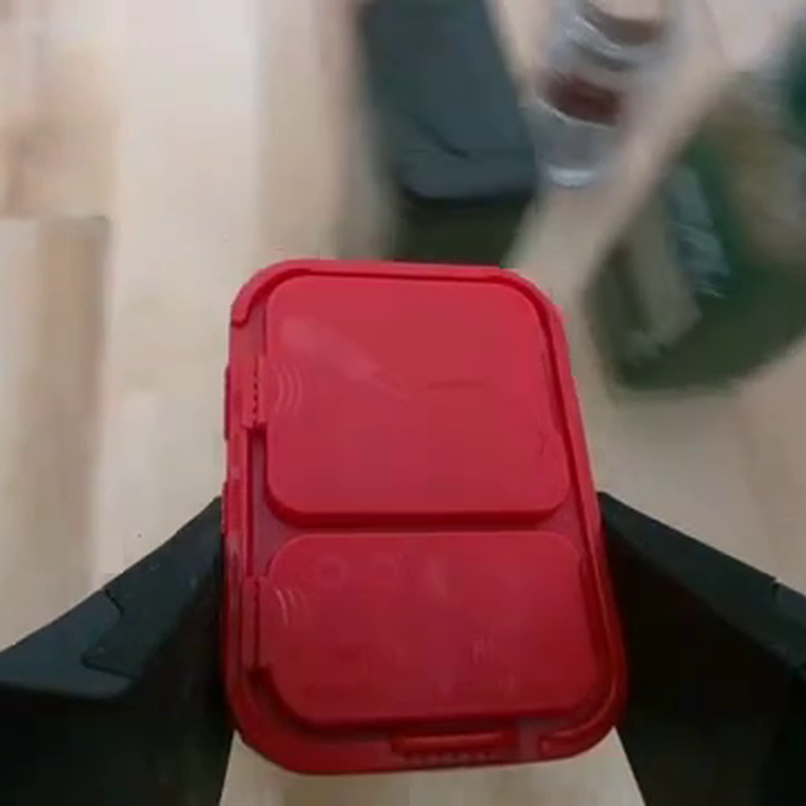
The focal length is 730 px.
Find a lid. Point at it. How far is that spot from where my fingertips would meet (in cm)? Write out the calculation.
Where the fingertips would meet: pixel (423, 531), depth ≈ 10.9 cm
Lid: pixel (424, 634), depth ≈ 8.2 cm
Forward = object depth − fingertip depth = 8.2 − 10.9 = -2.7 cm
Right of the fingertips ≈ -0.2 cm
Down from the fingertips ≈ 0.7 cm
Straight-line distance = √(forward² + right² + down²) = √((-2.7)² + (-0.2)² + 0.7²) = 2.8 cm
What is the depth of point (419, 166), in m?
0.137
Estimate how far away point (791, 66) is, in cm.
12.5
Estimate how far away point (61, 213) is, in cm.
22.6
